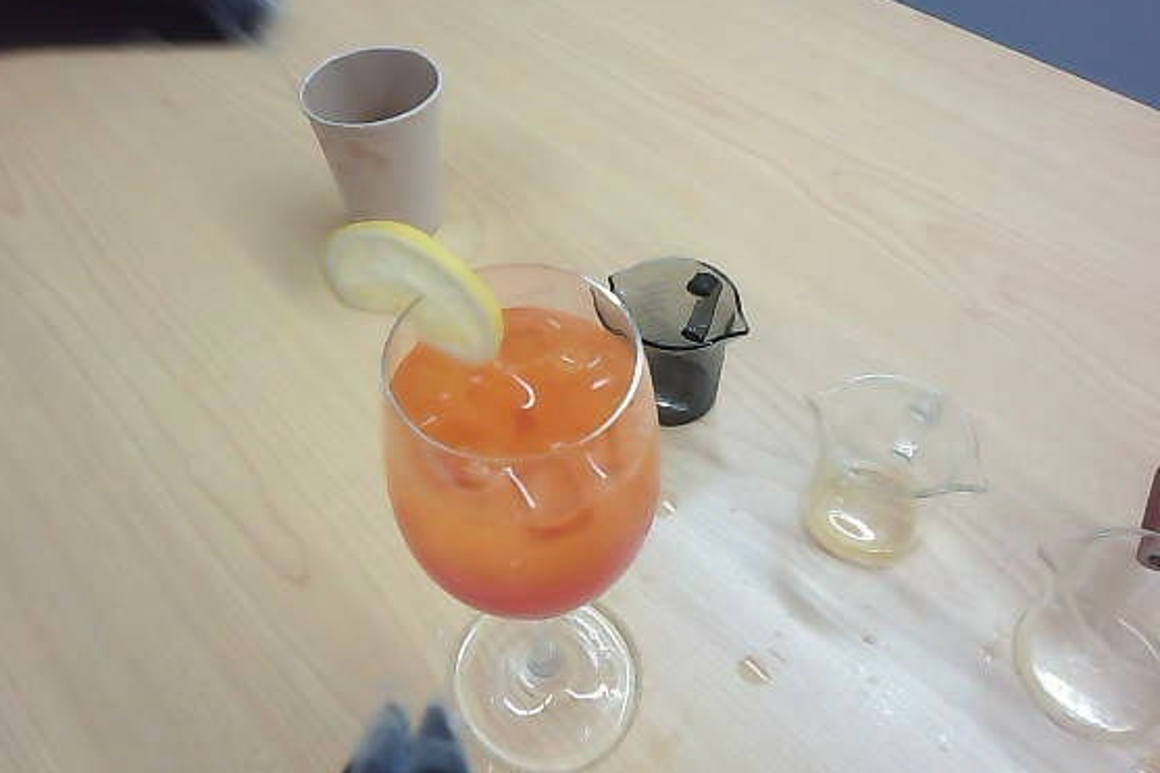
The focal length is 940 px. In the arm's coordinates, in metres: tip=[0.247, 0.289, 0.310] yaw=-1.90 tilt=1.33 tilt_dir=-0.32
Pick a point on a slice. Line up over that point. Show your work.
Slice: pixel (415, 284)
Spot straight below the gripper: below the picture
Offset right in the picture ≈ -0.018 m
Offset up in the picture ≈ 0.136 m
Picture right, in the arm's axes = (cos(yaw), sin(yaw)) = (cos(-1.90), sin(-1.90)) = (-0.323, -0.946)
Picture up, in the arm's axes = (-sin(yaw), cos(yaw)) = (0.946, -0.323)
Move = offset right * picture right + offset up * picture up = -0.018 * (-0.323, -0.946) + 0.136 * (0.946, -0.323) = (0.134, -0.027) m
Target = tip + move = (0.247, 0.289) + (0.134, -0.027) = (0.381, 0.262) m
Length of the move = sqrt(0.134^2 + (-0.027)^2) = 0.137 m
Lined up already (within 0.02 m)? 0.137 >= 0.02, so no
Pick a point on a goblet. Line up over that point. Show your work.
Goblet: pixel (525, 461)
Spot straight below the gripper: below the picture
Offset right in the picture ≈ 0.008 m
Offset up in the picture ≈ 0.098 m
Picture right, in the arm's axes = (cos(yaw), sin(yaw)) = (cos(-1.90), sin(-1.90)) = (-0.323, -0.946)
Picture up, in the arm's axes = (-sin(yaw), cos(yaw)) = (0.946, -0.323)
Move = offset right * picture right + offset up * picture up = 0.008 * (-0.323, -0.946) + 0.098 * (0.946, -0.323) = (0.090, -0.039) m
Target = tip + move = (0.247, 0.289) + (0.090, -0.039) = (0.337, 0.250) m
Length of the move = sqrt(0.090^2 + (-0.039)^2) = 0.098 m
Lined up already (within 0.02 m)? 0.098 >= 0.02, so no
